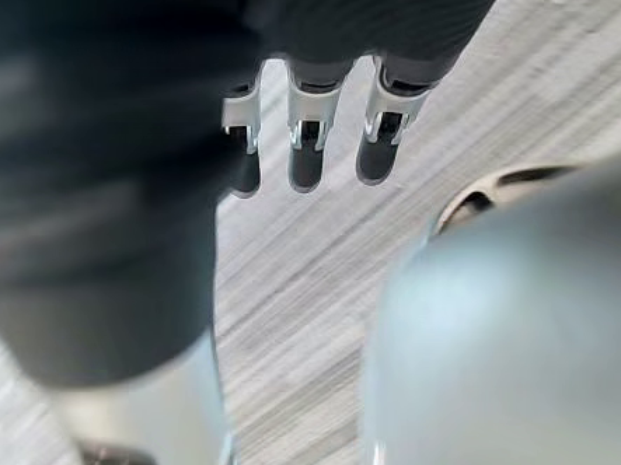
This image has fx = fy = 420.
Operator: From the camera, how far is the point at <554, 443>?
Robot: 10.5cm
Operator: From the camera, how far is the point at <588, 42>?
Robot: 52.9cm
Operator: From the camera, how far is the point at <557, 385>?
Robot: 10.8cm
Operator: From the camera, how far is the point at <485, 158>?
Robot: 56.0cm
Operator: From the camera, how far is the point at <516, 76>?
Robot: 55.5cm
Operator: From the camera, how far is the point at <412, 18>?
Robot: 8.0cm
